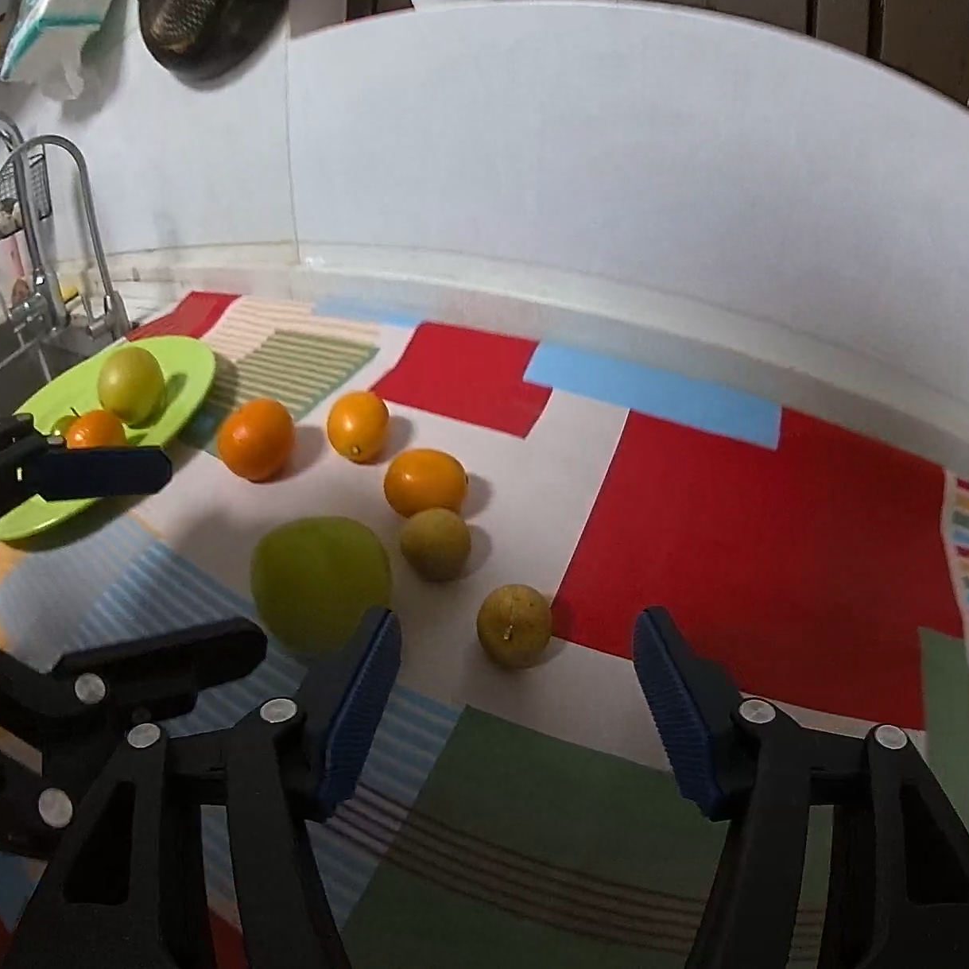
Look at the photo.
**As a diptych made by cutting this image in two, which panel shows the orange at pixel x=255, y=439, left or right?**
Left.

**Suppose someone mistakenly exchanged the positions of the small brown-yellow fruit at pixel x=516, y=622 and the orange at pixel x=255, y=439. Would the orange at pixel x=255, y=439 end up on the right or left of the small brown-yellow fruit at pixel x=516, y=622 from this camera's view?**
Right.

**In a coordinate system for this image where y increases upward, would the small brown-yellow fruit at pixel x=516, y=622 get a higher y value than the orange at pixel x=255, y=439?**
No.

